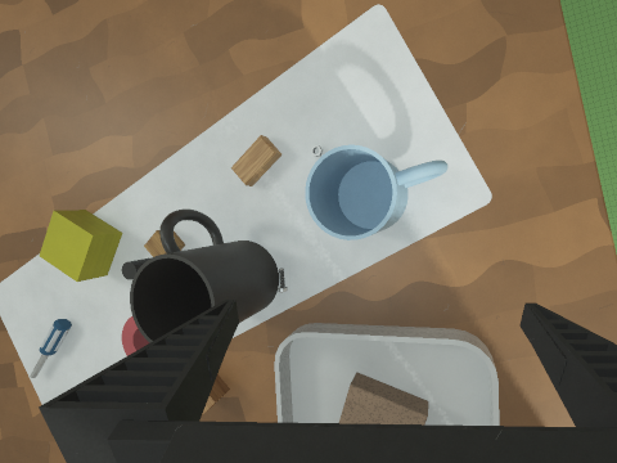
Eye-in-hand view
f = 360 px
What's the distance between pixel <563, 299> and the mug located at <361, 190>?
Options: 19.2 cm | 32.0 cm | 11.5 cm
Answer:
19.2 cm
depth of the cap located at <131, 268> relative to the mug located at <361, 190>, how much more
Options: 7.0 cm | 11.0 cm | 27.2 cm | 17.3 cm
Answer:
7.0 cm
What is the depth value of the box located at <381, 404>?
Options: 31.1 cm | 15.5 cm
Answer:
31.1 cm
How far into the scene is the bolt located at <282, 282>, counting from the camera?
Options: 17.9 cm | 36.2 cm
Answer:
36.2 cm
